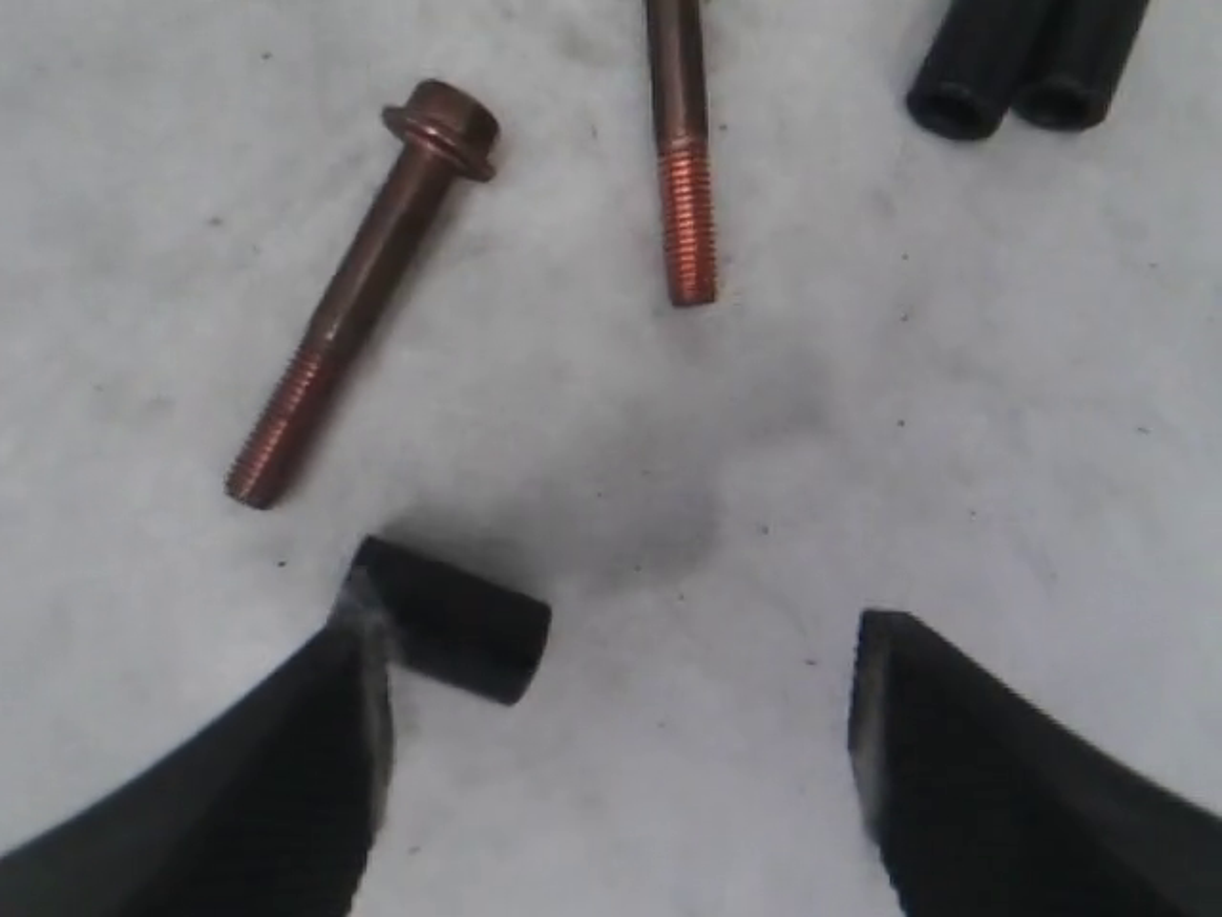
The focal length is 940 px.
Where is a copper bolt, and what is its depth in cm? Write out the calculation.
Pixel: (447, 132)
Edges: (299, 469), (459, 93)
Size in pixels = √((459 - 299)² + (469 - 93)²) = 409 px
True size ≈ 6.6 cm
Depth = focal length × true size / size in pixels = 940 × 6.6 / 409 = 15.2 cm
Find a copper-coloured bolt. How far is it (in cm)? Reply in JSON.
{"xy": [676, 42], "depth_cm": 16.0}
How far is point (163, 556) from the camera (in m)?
0.15
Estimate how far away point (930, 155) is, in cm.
18.2
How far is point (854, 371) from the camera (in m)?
0.18
